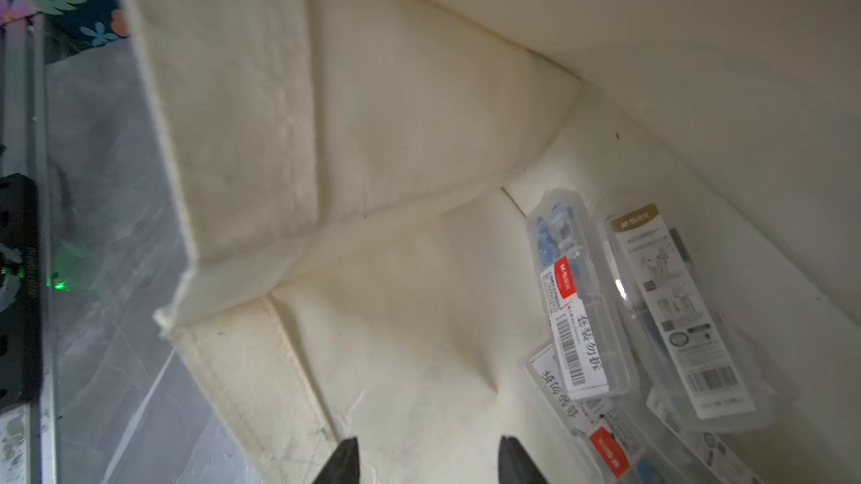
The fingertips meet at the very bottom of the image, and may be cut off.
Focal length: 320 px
[INFO] hand-frame displacement to the red label at (564, 275): 81 millimetres right, 7 millimetres up, 97 millimetres forward
